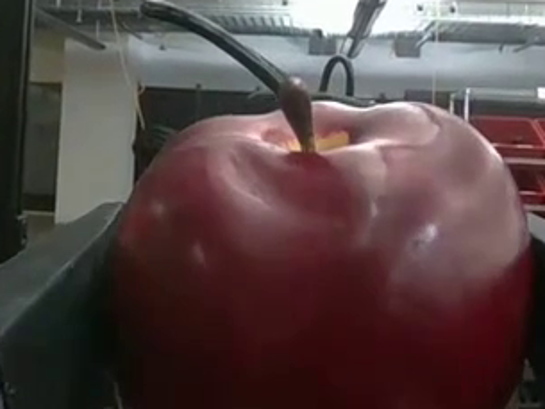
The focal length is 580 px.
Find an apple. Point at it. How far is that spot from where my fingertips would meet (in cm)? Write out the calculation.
Where the fingertips would meet: pixel (322, 234), depth ≈ 10.9 cm
Apple: pixel (322, 256), depth ≈ 7.5 cm
Ahead = object depth - fingertip depth = 7.5 - 10.9 = -3.4 cm
Right of the fingertips ≈ -0.3 cm
Down from the fingertips ≈ -0.3 cm
Straight-line distance = sqrt(ahead^2 + right^2 + down^2) = sqrt((-3.4)^2 + (-0.3)^2 + (-0.3)^2) = 3.4 cm
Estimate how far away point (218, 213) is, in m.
0.079
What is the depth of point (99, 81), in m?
5.349
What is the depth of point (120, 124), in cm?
527.7
